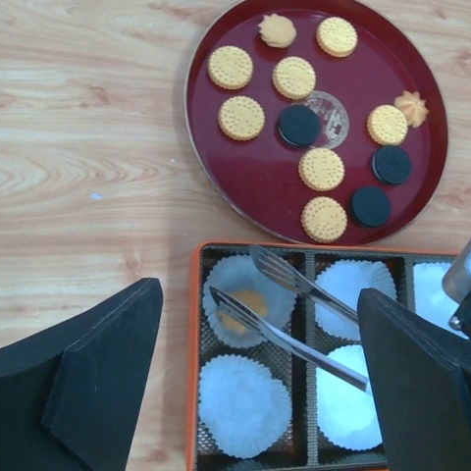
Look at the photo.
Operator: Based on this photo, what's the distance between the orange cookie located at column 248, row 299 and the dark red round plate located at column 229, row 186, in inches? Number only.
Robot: 4.6
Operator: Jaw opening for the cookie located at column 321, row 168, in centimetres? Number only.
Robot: 4.9
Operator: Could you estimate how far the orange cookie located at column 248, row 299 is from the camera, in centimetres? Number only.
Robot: 40.3
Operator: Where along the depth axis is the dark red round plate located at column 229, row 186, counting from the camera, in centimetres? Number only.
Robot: 43.5
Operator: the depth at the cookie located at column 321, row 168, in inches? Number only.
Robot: 17.7
